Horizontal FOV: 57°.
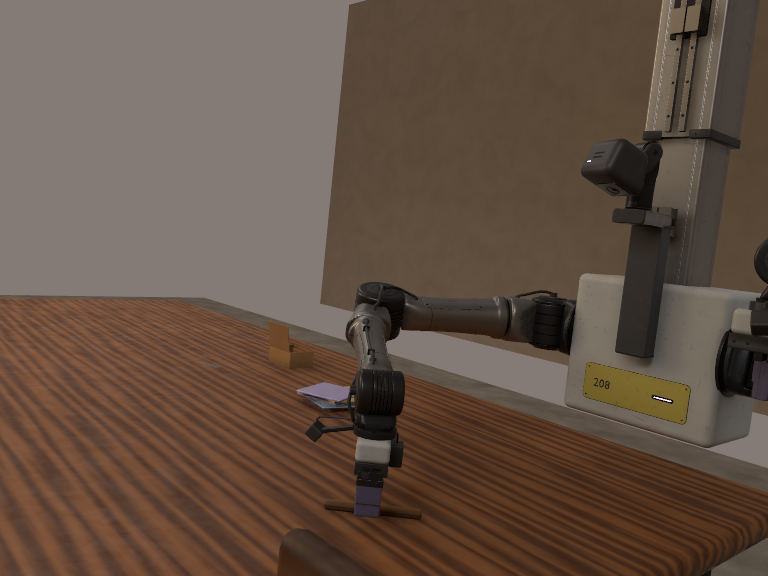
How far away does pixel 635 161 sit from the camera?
46.00 inches

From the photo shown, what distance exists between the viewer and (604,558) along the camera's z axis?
3.512ft

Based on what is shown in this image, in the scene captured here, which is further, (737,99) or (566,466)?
(566,466)

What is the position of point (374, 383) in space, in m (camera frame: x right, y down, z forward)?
(-0.015, 0.149, 1.095)

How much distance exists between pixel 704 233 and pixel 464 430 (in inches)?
28.29

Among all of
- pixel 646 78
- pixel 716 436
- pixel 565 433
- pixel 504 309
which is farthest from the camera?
pixel 646 78

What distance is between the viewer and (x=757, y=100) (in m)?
6.153

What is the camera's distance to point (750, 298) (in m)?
1.234

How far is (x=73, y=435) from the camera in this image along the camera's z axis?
4.498 feet

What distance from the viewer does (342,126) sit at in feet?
34.506

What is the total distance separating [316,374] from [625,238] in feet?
18.460

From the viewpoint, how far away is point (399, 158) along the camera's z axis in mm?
9569

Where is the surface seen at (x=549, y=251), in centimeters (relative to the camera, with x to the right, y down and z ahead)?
(182.1, -40.2, 773.0)

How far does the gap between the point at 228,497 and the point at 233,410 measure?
0.522m

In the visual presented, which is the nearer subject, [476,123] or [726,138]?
[726,138]

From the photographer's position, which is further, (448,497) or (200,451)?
(200,451)

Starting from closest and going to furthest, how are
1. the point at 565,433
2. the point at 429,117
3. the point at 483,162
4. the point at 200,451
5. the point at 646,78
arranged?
the point at 200,451 → the point at 565,433 → the point at 646,78 → the point at 483,162 → the point at 429,117

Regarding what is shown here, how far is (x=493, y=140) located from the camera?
27.403 ft

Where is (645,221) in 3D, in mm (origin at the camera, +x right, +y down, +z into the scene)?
(446, -113, 1197)

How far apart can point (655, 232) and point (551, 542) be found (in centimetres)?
56.2

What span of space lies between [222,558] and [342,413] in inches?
31.41

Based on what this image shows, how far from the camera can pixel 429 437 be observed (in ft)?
5.276

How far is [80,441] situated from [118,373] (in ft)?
1.898
